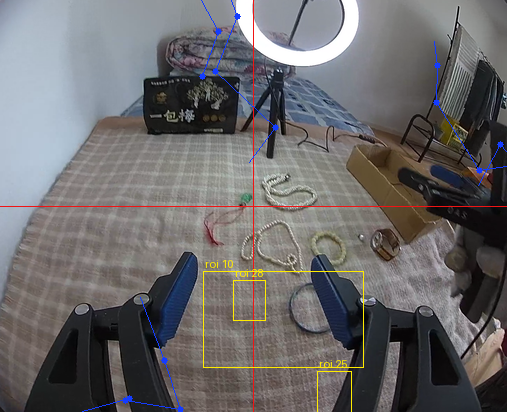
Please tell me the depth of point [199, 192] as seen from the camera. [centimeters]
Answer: 35.9
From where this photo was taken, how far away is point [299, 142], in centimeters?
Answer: 54.5
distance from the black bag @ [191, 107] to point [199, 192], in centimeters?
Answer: 24.5
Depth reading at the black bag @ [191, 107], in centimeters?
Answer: 46.3
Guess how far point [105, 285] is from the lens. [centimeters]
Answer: 21.4
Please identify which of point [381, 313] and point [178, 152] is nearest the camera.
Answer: point [381, 313]
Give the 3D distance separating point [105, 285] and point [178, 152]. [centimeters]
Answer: 31.6
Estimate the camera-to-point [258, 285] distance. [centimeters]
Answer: 25.9
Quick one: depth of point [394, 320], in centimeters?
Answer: 6.2
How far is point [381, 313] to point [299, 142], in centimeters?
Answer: 53.1
